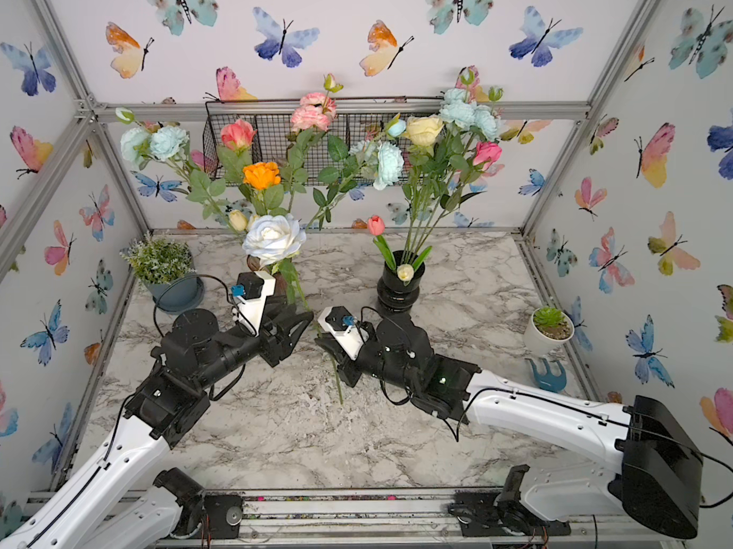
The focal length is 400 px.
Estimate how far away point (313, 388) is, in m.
0.916
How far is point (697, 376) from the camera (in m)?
0.765
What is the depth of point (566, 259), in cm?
108.7
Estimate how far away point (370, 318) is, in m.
1.035
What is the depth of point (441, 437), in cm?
85.0
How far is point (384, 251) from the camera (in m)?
0.896
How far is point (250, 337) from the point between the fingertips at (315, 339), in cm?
18.3
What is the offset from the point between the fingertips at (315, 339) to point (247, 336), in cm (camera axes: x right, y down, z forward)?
-9.9, -3.2, -15.4
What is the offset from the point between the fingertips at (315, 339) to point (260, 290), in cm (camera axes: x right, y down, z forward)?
-7.7, -10.1, -17.6
